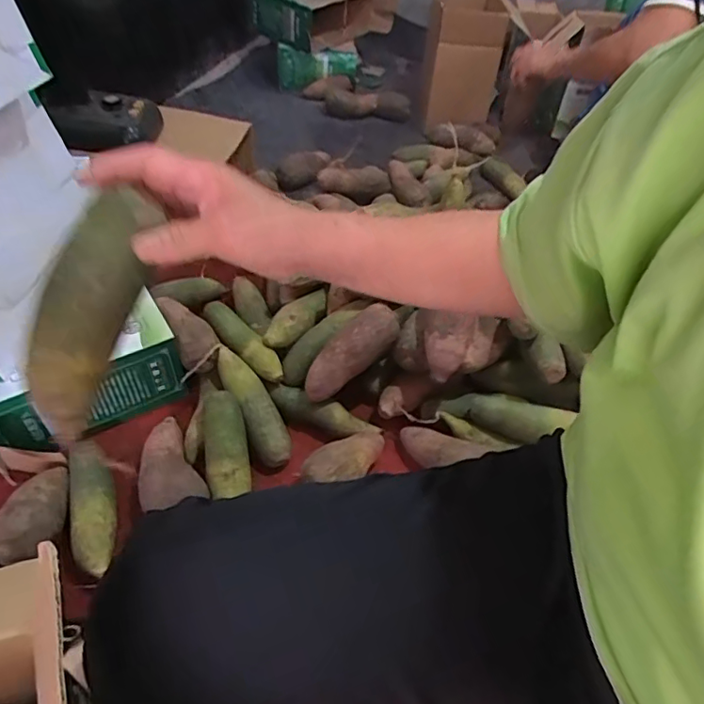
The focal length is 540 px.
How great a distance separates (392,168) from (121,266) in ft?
3.526

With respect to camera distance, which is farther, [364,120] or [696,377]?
[364,120]

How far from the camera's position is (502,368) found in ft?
2.871

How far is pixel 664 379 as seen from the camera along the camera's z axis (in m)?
0.222

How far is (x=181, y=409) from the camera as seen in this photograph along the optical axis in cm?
87.3

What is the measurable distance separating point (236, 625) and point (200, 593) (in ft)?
0.077

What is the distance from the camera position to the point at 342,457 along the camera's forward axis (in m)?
0.746

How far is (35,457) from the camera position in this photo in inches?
29.98

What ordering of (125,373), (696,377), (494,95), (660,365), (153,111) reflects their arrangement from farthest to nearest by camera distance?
(494,95) > (153,111) > (125,373) > (660,365) > (696,377)

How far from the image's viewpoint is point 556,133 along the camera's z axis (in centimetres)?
148.4

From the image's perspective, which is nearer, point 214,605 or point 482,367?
point 214,605

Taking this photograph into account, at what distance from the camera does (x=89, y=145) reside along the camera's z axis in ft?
3.471

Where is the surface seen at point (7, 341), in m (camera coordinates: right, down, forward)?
(-0.454, -0.014, 0.715)

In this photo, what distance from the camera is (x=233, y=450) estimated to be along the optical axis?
29.69 inches

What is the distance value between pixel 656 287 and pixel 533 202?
0.146 m

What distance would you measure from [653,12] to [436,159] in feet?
2.128

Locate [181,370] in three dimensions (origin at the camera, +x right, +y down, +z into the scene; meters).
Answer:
(-0.268, 0.029, 0.852)

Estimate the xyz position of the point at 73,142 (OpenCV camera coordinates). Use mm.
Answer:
(-533, -401, 1041)

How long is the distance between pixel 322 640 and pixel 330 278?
0.233 metres

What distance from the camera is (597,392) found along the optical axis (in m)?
0.274

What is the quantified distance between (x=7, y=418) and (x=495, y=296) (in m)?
0.663

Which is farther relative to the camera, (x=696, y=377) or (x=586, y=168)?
(x=586, y=168)

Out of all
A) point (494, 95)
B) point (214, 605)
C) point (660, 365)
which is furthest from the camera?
point (494, 95)
